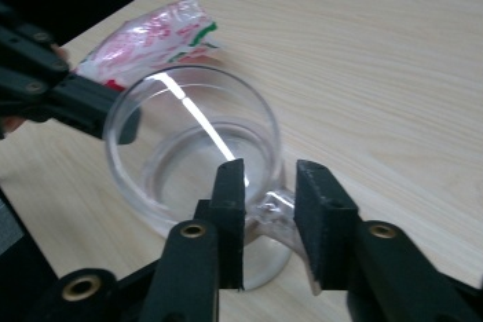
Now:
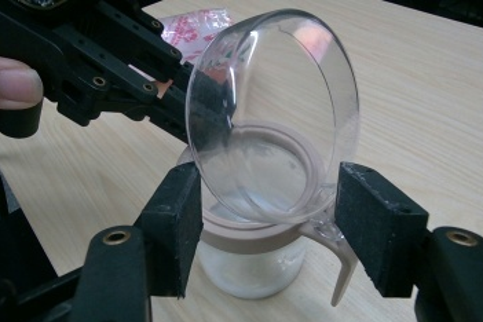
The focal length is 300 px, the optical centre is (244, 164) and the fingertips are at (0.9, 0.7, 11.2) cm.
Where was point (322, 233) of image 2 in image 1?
[274, 228]
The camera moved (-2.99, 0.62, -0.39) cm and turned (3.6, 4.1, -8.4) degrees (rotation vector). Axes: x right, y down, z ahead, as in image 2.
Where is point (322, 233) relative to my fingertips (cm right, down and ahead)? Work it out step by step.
Same point in image 1: (274, 228)
Lens distortion: small
Without the rotation = (274, 228) rotated by (-3.6, -4.1, 8.4) degrees = (242, 250)
Shift in x = 242 - 322 = -80 px
Pixels from centre = 242 - 244 = -2 px
Depth = (focal length × move right - pixels from centre × move ahead) / shift = (300 × (-2.99) - (-2) × (-0.39)) / (-80) = (-897 - 0.78) / (-80) = -897.78 / (-80) = 11.2 cm
Right of the camera = (x - centre x) × depth / focal length = (322 - 244) × 11.2 / 300 = 2.9 cm
Down from the camera = (y - centre y) × depth / focal length = (233 - 164) × 11.2 / 300 = 2.6 cm
From the fingertips = (right, down, depth) - fingertips = (2.9, 2.6, 11.2) - (0.9, 0.7, 11.2) = (2.0, 1.9, 0.0) cm
Between the fingers? maybe
